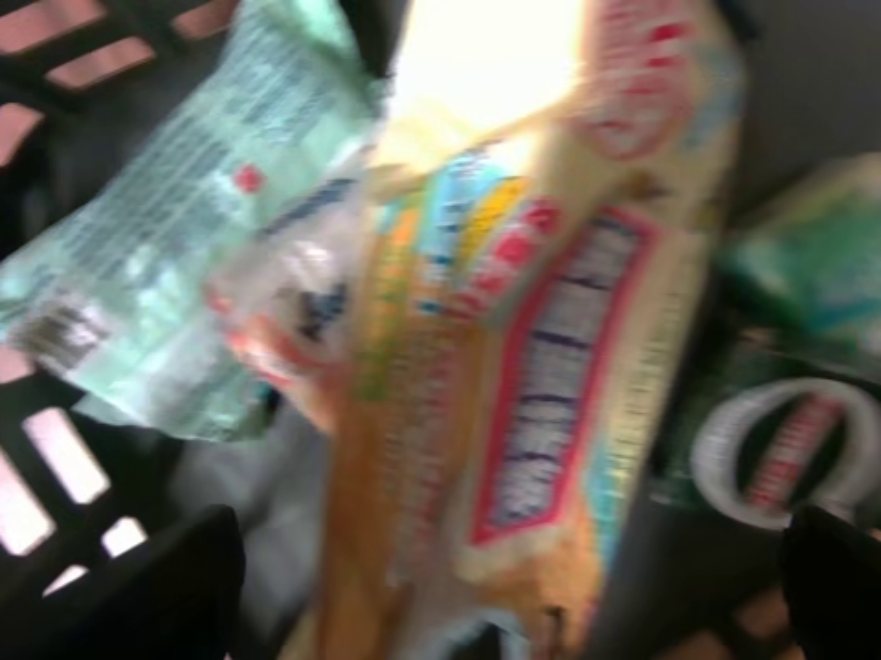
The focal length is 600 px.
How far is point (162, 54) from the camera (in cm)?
14.6
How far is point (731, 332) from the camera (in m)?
0.184
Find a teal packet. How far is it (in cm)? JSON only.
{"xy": [89, 301], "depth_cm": 13.2}
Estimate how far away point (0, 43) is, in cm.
11.9
